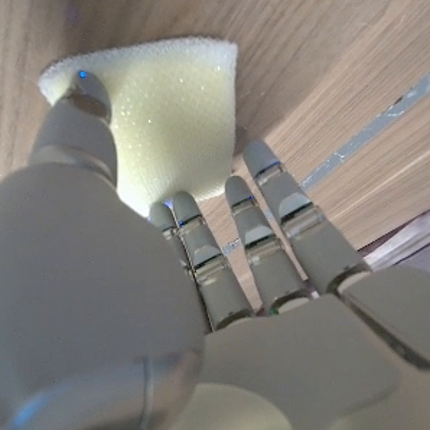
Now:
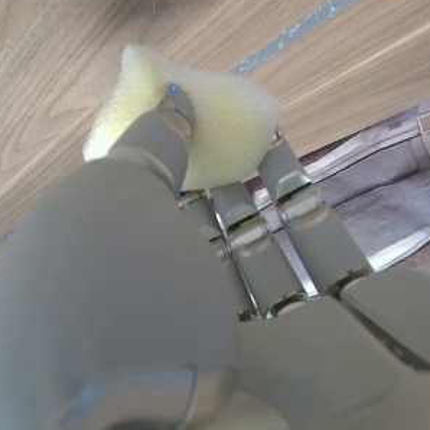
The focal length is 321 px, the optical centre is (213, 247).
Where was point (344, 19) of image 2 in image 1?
[357, 159]
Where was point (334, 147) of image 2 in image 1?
[389, 237]
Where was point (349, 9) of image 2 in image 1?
[360, 151]
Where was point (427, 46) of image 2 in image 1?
out of view
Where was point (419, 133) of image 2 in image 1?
out of view
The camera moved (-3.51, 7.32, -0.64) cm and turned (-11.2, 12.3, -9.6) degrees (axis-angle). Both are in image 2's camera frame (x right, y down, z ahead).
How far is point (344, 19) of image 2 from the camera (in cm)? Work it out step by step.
Same point in image 1: (357, 159)
Lens distortion: small, but non-square pixels can throw off triangulation
Depth by eye: about 26.3 cm
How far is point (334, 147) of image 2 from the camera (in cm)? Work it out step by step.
Same point in image 1: (389, 237)
Lens distortion: small, but non-square pixels can throw off triangulation
Depth by eye: about 52.0 cm
